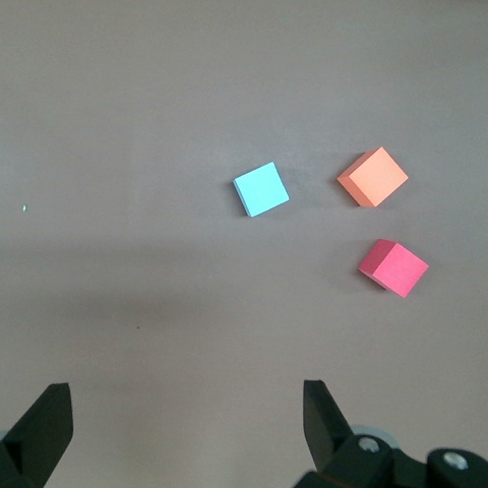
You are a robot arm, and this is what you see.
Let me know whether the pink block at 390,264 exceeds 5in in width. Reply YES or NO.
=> NO.
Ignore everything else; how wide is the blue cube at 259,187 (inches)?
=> 2.4
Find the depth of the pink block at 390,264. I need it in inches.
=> 22.5
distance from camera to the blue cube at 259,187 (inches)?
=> 22.0
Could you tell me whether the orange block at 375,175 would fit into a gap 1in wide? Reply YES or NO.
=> NO.
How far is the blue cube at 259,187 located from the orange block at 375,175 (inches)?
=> 6.5
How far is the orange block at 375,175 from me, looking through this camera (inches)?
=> 21.9
